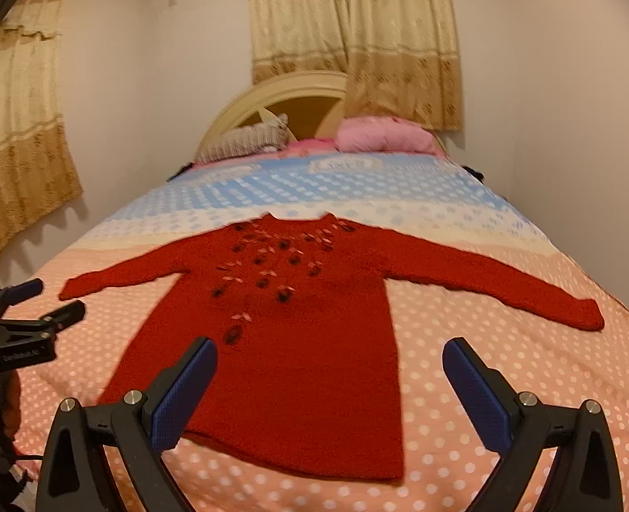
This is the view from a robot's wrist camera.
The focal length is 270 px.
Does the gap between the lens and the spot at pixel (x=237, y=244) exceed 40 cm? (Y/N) Y
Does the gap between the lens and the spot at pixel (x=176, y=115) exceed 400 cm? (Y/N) N
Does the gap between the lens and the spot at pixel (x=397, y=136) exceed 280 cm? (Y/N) N
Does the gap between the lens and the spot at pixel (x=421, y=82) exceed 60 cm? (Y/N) Y
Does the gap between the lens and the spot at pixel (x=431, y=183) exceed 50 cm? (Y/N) Y
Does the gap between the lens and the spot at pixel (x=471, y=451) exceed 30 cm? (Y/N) N
